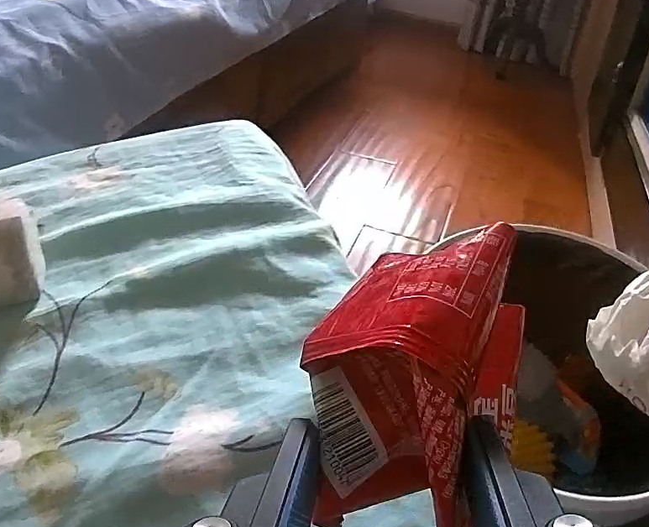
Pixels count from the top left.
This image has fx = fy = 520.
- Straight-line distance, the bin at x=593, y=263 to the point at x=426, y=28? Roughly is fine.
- 240 centimetres
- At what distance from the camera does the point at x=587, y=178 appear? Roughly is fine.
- 132 centimetres
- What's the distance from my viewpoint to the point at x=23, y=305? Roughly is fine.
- 23 centimetres
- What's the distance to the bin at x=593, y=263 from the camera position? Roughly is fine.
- 32 centimetres
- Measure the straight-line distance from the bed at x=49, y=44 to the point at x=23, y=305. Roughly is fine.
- 48 centimetres
